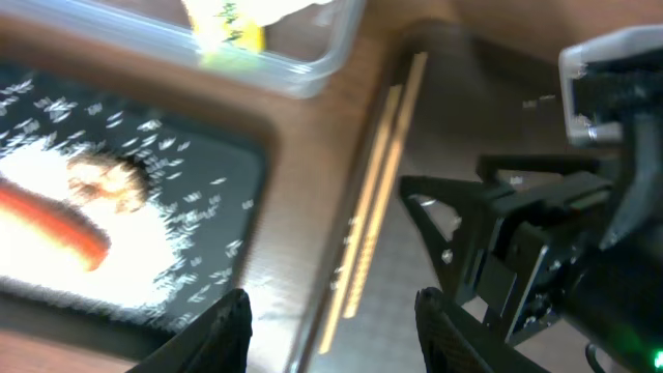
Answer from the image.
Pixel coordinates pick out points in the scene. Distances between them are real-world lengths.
### Based on this photo, what's the distance between the spot at pixel (186, 171) and the spot at pixel (254, 289)? Answer in a sentence.
The real-world distance between the spot at pixel (186, 171) and the spot at pixel (254, 289) is approximately 117 mm.

### Tell me how far into the scene the spot at pixel (386, 26) sits, measured from the camera. Tell me briefly.
The spot at pixel (386, 26) sits 303 mm from the camera.

### Depth to the spot at pixel (203, 281), please. Answer in a sentence.
The estimated depth of the spot at pixel (203, 281) from the camera is 287 mm.

### Could you estimate how far the spot at pixel (137, 169) is from the camera? Answer in a sentence.
Along the camera's viewing axis, the spot at pixel (137, 169) is 278 mm out.

### The spot at pixel (252, 265) is how far from the camera? Answer in a sentence.
The spot at pixel (252, 265) has a depth from the camera of 293 mm.

